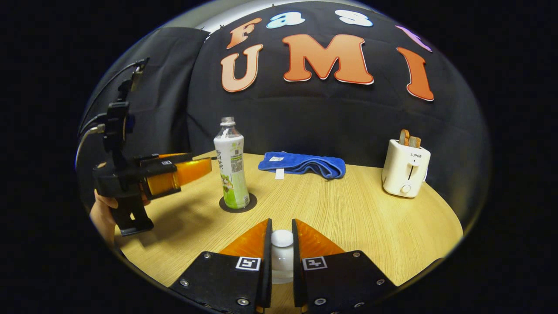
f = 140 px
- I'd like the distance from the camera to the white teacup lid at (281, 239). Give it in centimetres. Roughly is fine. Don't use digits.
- eleven centimetres
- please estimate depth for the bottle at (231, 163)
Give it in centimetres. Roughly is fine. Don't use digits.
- twenty-six centimetres
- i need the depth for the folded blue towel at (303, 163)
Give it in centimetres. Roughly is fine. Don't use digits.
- fifty-two centimetres
